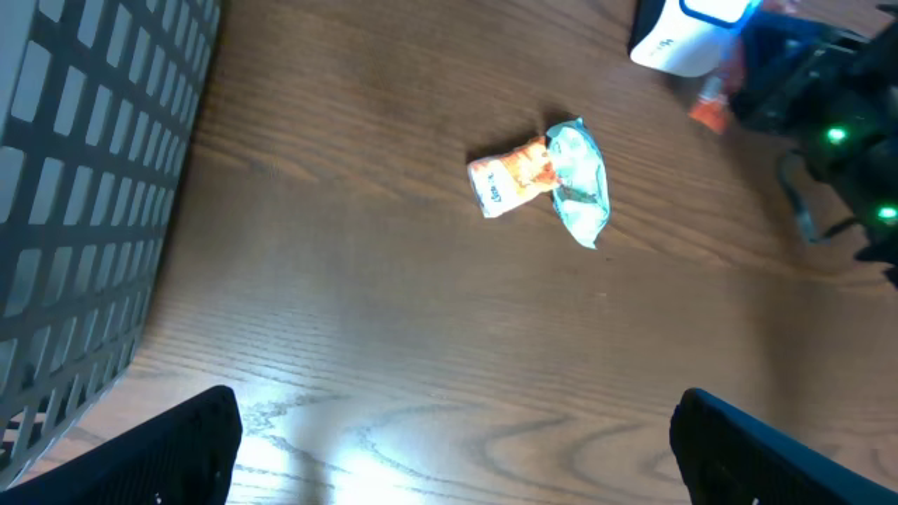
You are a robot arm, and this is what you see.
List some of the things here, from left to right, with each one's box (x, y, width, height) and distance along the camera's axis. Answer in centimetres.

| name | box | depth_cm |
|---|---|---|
| gray plastic basket | [0, 0, 220, 488] | 19.6 |
| orange and white packet | [469, 136, 91, 81] | 39.8 |
| light blue plastic wrapper | [547, 118, 63, 130] | 41.4 |

